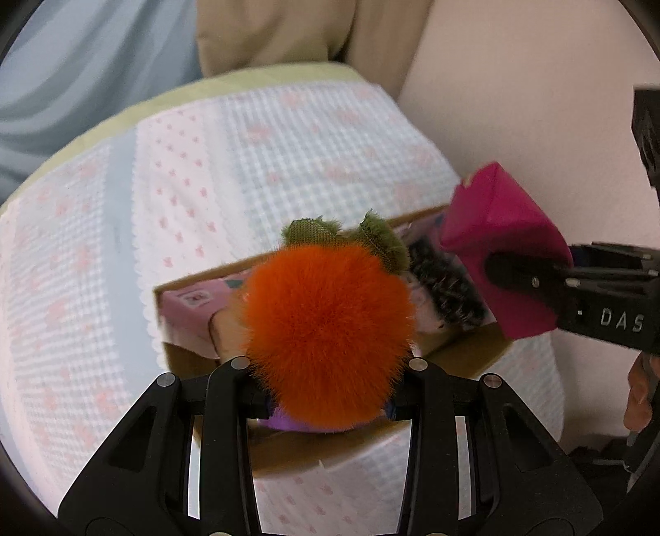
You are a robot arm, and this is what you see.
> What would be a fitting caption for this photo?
A gripper holds a fluffy orange toy above an open box on a patchwork quilt.
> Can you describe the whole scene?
A black gripper holds a fluffy orange object with green fabric on top, above an open cardboard box of assorted items. The box rests on a pastel patchwork quilt with checks and small hearts. On the right, a second black gripper holds a bright pink object, and part of a person's hand is visible at the edge.
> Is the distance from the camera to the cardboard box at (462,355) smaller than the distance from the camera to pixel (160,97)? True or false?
true
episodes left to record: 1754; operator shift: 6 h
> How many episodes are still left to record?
1754 episodes
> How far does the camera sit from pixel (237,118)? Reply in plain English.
Estimated at 15.8 inches.
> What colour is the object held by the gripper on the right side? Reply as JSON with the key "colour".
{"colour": "pink"}
